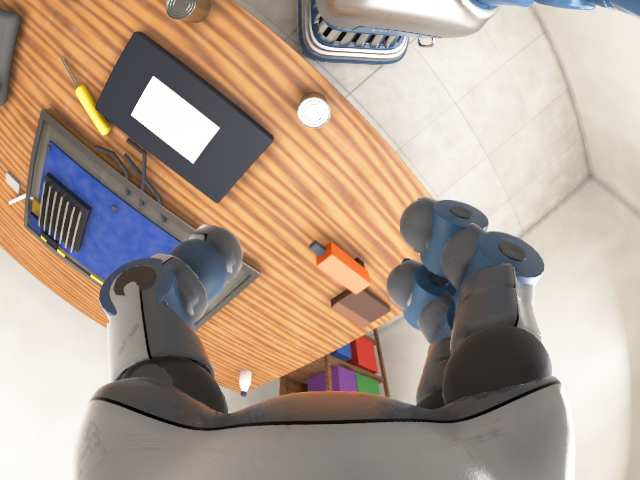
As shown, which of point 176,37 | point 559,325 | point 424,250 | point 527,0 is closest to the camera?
point 424,250

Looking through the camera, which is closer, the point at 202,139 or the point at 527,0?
the point at 527,0

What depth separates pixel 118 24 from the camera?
39.2 centimetres

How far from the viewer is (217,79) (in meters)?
0.512

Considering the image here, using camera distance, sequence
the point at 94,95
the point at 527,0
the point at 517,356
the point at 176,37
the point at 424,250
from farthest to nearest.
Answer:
the point at 94,95 → the point at 176,37 → the point at 527,0 → the point at 424,250 → the point at 517,356

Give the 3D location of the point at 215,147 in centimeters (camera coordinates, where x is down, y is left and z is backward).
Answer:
(-20.5, 23.2, -57.5)

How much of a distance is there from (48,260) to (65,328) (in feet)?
3.367

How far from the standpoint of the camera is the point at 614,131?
2.980ft

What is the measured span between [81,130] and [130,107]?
8.46 inches

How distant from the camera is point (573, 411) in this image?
2.876 feet

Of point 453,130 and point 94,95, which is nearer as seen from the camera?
point 94,95

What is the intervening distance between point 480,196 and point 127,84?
6.015 ft

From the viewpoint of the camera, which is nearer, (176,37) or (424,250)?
(424,250)

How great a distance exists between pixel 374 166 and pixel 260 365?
1025mm

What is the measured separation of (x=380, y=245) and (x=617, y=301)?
1.617m

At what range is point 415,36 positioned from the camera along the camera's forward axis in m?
0.503

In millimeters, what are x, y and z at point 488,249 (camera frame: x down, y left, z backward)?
(3, -47, -70)

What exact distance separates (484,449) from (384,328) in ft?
8.140

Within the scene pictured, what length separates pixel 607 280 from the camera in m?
1.078

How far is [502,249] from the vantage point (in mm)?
69

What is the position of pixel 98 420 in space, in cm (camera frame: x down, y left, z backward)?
(2.9, 3.5, -2.8)

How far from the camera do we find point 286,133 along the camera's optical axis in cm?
59.9

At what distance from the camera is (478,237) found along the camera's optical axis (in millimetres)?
77
